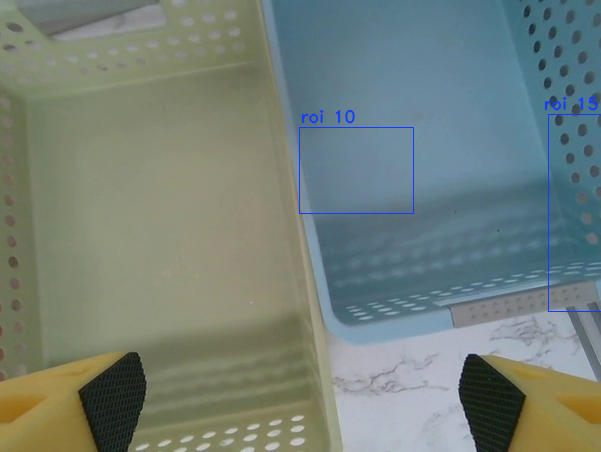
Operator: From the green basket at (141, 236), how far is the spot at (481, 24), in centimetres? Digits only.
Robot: 32.3
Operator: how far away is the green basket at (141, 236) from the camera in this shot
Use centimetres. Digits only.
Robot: 27.9
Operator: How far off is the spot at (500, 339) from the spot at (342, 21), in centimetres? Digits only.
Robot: 27.9
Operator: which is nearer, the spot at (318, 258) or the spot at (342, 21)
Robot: spot at (318, 258)
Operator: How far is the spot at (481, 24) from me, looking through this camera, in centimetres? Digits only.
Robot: 30.6
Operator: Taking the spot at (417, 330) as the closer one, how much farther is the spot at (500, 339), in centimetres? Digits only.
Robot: 8.3
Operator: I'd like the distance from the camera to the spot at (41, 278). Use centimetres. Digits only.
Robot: 27.5
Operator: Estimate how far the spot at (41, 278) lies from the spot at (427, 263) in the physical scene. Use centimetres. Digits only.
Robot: 29.0
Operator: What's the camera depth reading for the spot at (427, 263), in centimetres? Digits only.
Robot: 27.9
